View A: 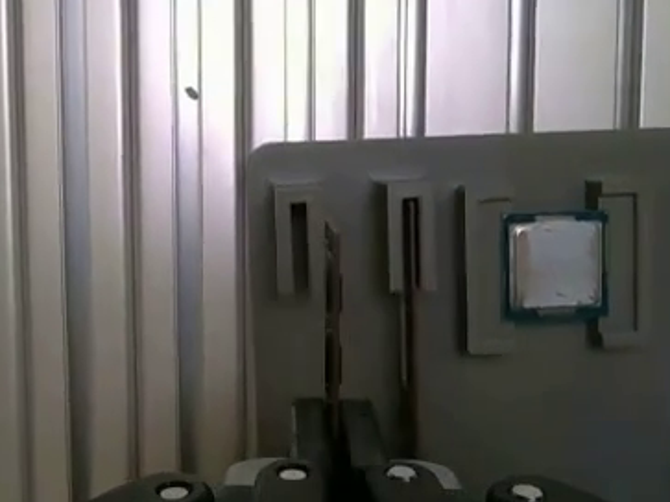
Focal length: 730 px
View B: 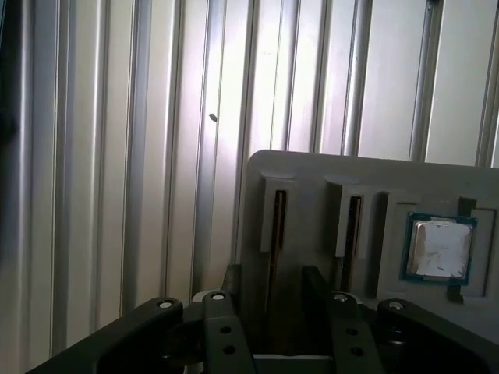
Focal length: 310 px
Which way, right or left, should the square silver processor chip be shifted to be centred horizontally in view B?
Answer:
left
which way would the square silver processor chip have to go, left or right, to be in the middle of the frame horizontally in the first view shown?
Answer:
left
